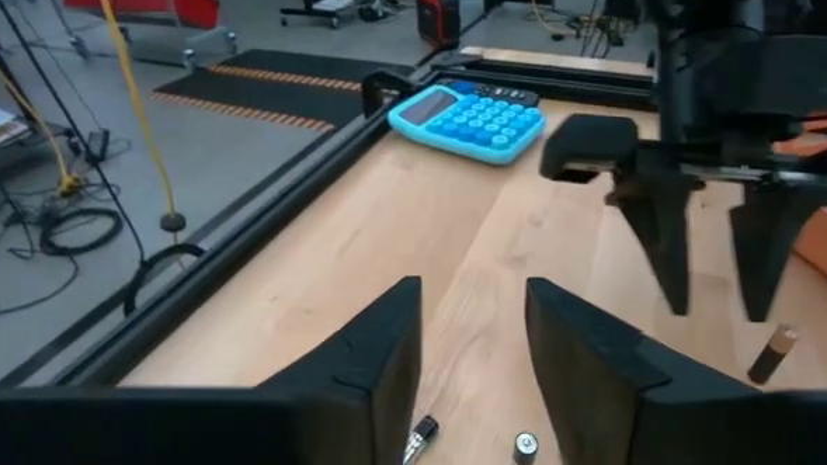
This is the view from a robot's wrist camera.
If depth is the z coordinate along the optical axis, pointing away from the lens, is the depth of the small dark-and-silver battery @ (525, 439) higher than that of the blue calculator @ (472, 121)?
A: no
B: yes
A
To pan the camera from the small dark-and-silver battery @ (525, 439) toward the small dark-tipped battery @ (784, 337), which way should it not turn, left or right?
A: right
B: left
B
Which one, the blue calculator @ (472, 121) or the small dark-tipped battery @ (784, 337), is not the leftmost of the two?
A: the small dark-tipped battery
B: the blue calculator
A
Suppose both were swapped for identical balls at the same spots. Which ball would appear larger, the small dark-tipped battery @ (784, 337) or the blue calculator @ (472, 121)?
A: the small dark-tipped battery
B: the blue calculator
A
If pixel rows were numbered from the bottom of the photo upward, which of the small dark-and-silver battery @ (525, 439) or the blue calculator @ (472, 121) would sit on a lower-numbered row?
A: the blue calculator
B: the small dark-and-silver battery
B
